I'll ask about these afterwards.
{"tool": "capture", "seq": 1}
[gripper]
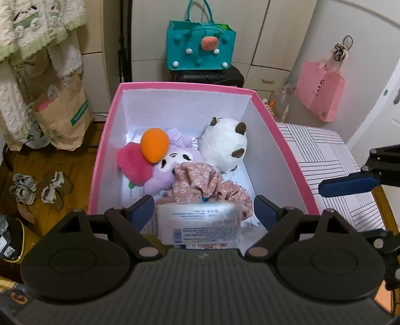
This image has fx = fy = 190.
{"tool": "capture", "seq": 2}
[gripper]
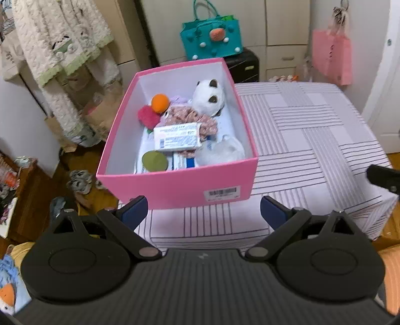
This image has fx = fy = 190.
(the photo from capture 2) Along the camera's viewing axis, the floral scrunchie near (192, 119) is 33.4 centimeters out.
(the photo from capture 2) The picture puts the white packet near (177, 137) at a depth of 30.5 centimeters.
